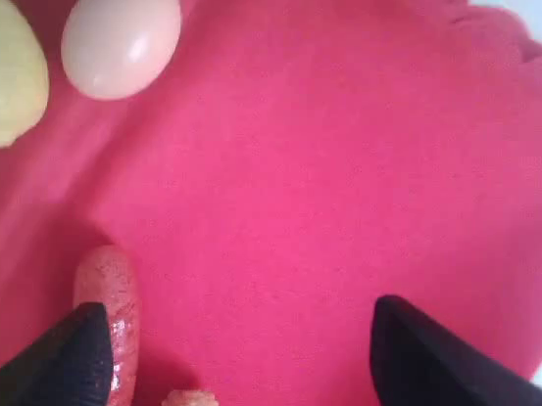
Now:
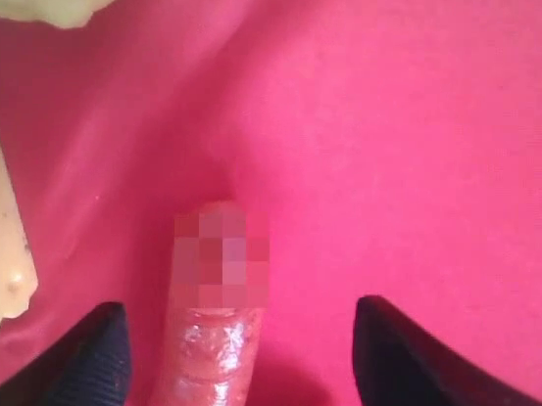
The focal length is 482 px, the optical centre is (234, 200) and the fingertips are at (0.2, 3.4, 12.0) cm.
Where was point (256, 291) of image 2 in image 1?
[134, 301]
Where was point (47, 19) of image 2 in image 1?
out of view
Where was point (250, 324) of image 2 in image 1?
[130, 322]
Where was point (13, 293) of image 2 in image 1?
out of view
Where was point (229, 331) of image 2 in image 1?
[115, 326]
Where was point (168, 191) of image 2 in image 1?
[67, 249]
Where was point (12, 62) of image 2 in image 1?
out of view
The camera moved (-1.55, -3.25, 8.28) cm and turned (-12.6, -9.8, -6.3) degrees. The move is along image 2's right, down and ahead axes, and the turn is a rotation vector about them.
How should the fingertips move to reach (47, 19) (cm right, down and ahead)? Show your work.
Match in image 1: out of view, so can't triangulate
Depth ~ 11.3 cm
Right of the camera = (x - centre x) * depth / focal length = (47 - 234) * 11.3 / 482 = -4.4 cm
Down from the camera = (y - centre y) * depth / focal length = (19 - 200) * 11.3 / 482 = -4.2 cm
Offset = (right, down, depth) - fingertips = (-4.4, -4.2, 11.3) - (0.2, 3.4, 12.0) = (-4.6, -7.6, -0.7) cm
Between the fingers? no
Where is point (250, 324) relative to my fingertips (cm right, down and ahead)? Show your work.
Match in image 1: (130, 322)
Lens distortion: small
With the camera's turn undone = (130, 322) rotated by (12.6, 9.8, 6.3) degrees = (209, 205)
Disparity in y = 205 - 324 = -119 px
Pixels from centre = 205 - 200 = 5 px
Depth = (focal length * move down - pixels from centre * move ahead) / disparity = (482 * (-3.25) - 5 * 8.28) / (-119) = (-1566.5 - 41.4) / (-119) = -1607.9 / (-119) = 13.5 cm
Right of the camera = (x - centre x) * depth / focal length = (250 - 234) * 13.5 / 482 = 0.4 cm
Down from the camera = (y - centre y) * depth / focal length = (324 - 200) * 13.5 / 482 = 3.5 cm
Offset = (right, down, depth) - fingertips = (0.4, 3.5, 13.5) - (0.2, 3.4, 12.0) = (0.2, 0.1, 1.5) cm
Between the fingers? maybe
